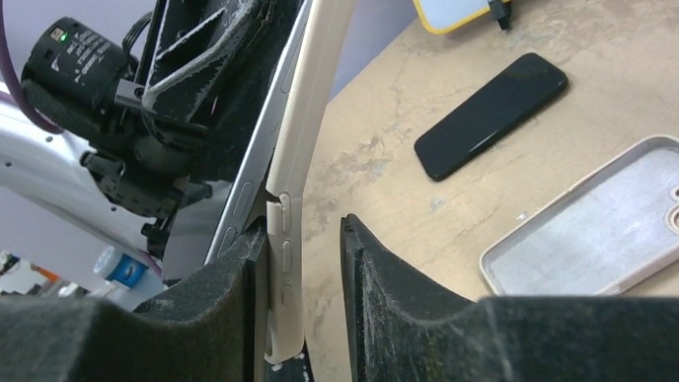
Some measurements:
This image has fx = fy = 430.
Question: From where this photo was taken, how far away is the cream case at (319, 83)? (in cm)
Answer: 12

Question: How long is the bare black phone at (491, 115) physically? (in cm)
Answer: 14

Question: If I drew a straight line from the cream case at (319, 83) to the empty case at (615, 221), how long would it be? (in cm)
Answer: 25

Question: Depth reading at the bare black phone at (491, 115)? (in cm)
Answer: 40

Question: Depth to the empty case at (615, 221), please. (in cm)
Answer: 27

